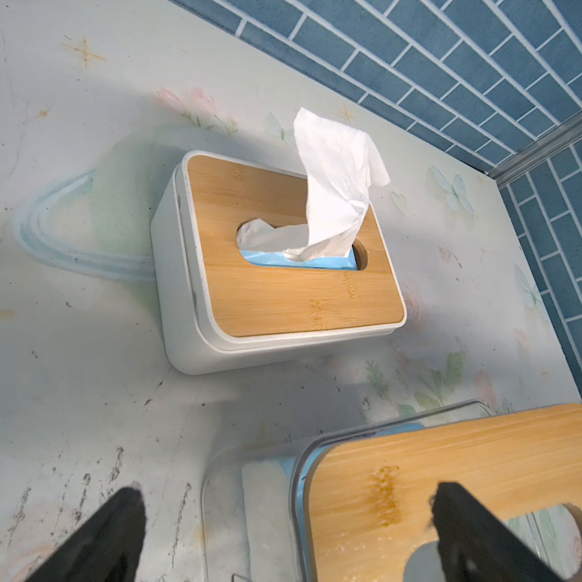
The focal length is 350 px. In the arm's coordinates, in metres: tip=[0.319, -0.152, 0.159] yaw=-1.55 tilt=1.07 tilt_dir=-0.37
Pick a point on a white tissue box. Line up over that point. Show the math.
White tissue box: at (243, 313)
Where the gripper would land: (144, 488)
Gap right in the image ≈ 0.020 m
Gap up in the image ≈ 0.083 m
Image right, in the arm's axes = (cos(yaw), sin(yaw)) = (cos(-1.55), sin(-1.55)) = (0.021, -1.000)
Image up, in the arm's axes = (-sin(yaw), cos(yaw)) = (1.000, 0.021)
Move = gap right × image right + gap up × image up = 0.020 × (0.021, -1.000) + 0.083 × (1.000, 0.021) = (0.083, -0.018) m
Goal = tip + move = (0.319, -0.152) + (0.083, -0.018) = (0.402, -0.170) m
Distance to move = √(0.083² + (-0.018)²) = 0.085 m
Lined up to begin with (within 0.02 m)? 0.085 ≥ 0.02, so no
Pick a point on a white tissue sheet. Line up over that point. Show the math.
White tissue sheet: at (340, 157)
Where the gripper would land: (144, 488)
Gap right in the image ≈ 0.037 m
Gap up in the image ≈ 0.146 m
Image right, in the arm's axes = (cos(yaw), sin(yaw)) = (cos(-1.55), sin(-1.55)) = (0.021, -1.000)
Image up, in the arm's axes = (-sin(yaw), cos(yaw)) = (1.000, 0.021)
Move = gap right × image right + gap up × image up = 0.037 × (0.021, -1.000) + 0.146 × (1.000, 0.021) = (0.147, -0.034) m
Goal = tip + move = (0.319, -0.152) + (0.147, -0.034) = (0.466, -0.186) m
Distance to move = √(0.147² + (-0.034)²) = 0.151 m
Lined up to begin with (within 0.02 m)? 0.151 ≥ 0.02, so no
